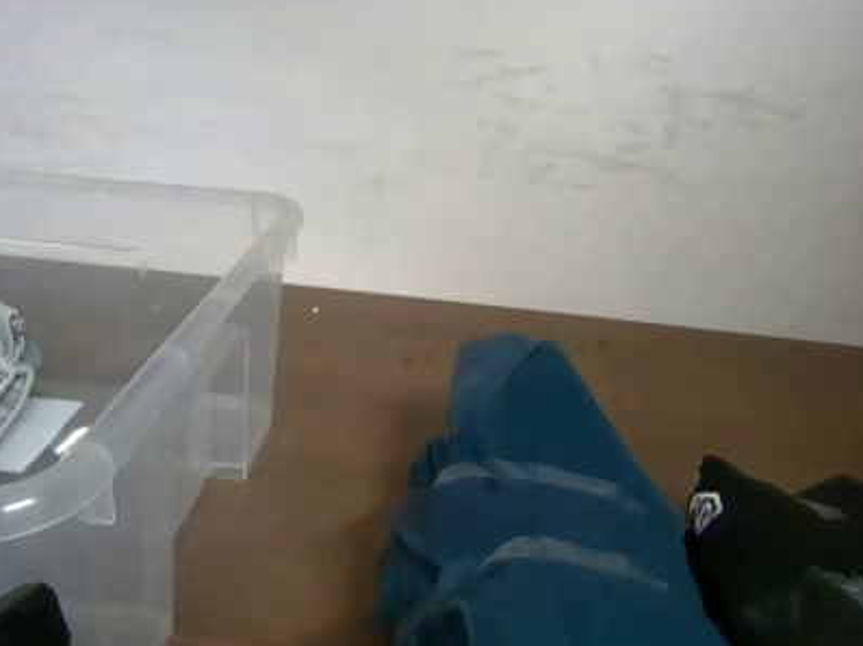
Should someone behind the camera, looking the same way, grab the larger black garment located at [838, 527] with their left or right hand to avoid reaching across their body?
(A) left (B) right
(B) right
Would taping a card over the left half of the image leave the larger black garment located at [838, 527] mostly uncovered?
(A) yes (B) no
(A) yes
